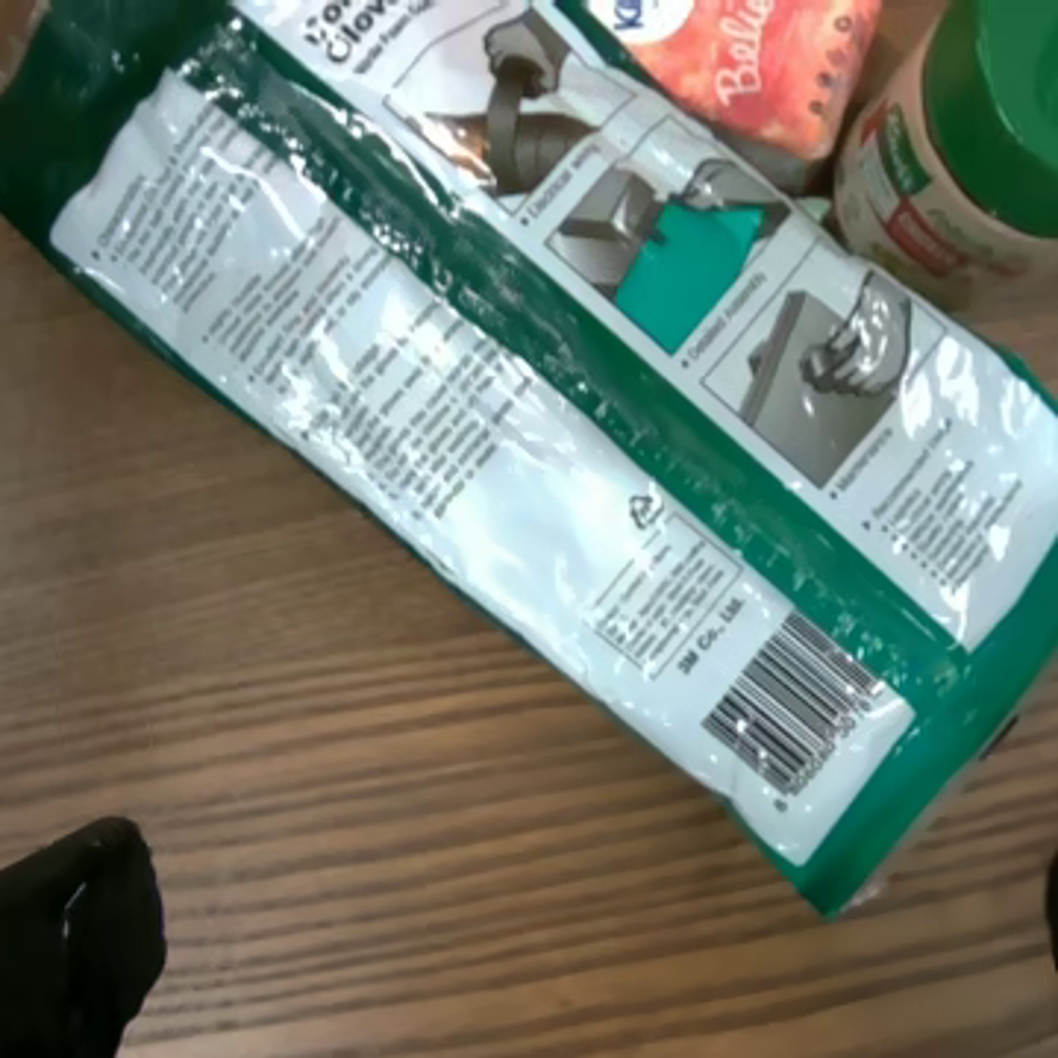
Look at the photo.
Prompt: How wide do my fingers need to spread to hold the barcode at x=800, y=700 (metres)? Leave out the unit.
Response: 0.036

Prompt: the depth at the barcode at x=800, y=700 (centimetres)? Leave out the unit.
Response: 23.1

